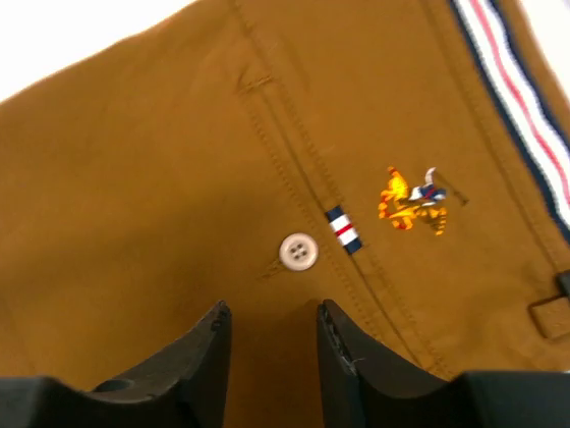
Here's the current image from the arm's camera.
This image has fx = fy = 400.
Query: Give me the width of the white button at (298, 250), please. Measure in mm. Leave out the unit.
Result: 14
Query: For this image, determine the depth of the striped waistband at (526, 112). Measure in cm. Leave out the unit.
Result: 14.8
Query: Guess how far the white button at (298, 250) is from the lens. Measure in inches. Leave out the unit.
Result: 6.1
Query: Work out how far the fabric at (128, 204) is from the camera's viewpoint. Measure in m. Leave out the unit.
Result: 0.155
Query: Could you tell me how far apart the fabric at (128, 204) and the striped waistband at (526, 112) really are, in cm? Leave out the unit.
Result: 15.4
